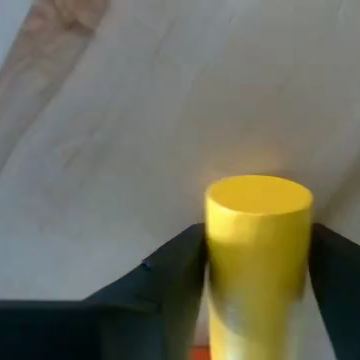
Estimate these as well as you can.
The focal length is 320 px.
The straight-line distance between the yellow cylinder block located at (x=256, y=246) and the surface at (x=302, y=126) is forty-three millimetres.
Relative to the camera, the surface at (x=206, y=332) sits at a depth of one hundred twenty-seven millimetres.
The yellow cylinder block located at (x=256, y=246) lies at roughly eighty-one millimetres from the camera.
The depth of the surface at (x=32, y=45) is ninety-five millimetres.
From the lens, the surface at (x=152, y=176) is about one hundred five millimetres away.
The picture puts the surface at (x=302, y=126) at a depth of ninety-eight millimetres.
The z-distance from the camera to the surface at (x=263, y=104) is ninety-six millimetres.
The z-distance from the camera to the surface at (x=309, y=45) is ninety millimetres.
